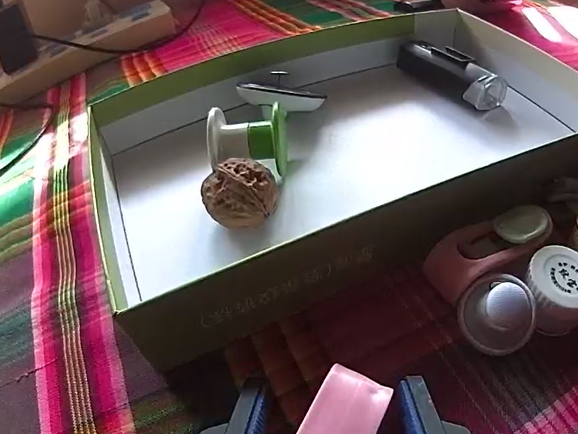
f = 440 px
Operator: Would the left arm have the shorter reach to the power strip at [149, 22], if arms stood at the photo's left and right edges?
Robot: yes
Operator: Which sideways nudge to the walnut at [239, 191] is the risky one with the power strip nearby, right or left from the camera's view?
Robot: left
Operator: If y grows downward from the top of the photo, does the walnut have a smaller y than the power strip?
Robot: no
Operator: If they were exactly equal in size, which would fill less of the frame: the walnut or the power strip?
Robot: the power strip
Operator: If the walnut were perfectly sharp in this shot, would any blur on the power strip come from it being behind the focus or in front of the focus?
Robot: behind the focus
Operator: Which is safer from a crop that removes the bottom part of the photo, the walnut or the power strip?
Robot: the power strip
